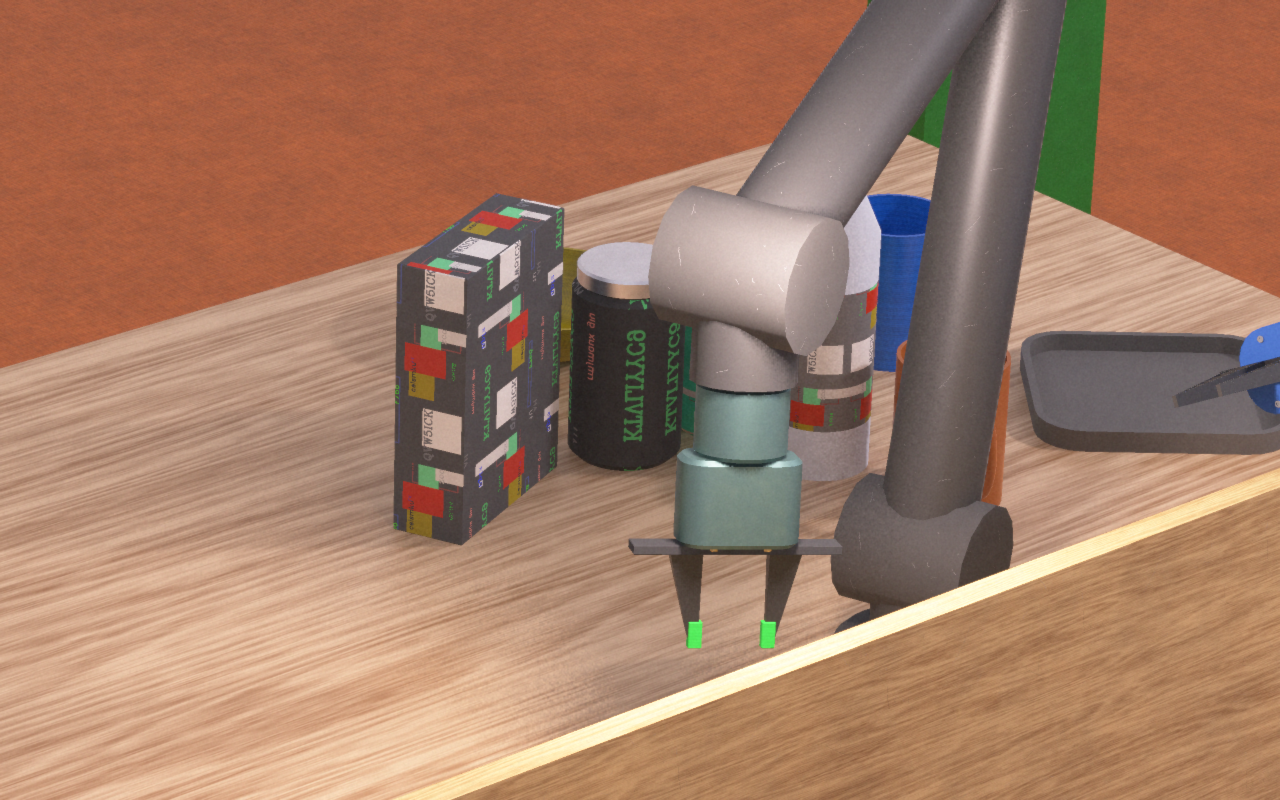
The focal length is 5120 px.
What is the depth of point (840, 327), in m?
3.752
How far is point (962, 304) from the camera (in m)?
3.401
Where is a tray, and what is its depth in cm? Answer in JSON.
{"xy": [1136, 391], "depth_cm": 396.1}
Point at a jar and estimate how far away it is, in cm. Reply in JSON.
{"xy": [622, 364], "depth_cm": 376.5}
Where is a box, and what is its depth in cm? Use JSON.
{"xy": [477, 367], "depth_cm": 364.3}
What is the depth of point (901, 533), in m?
3.433
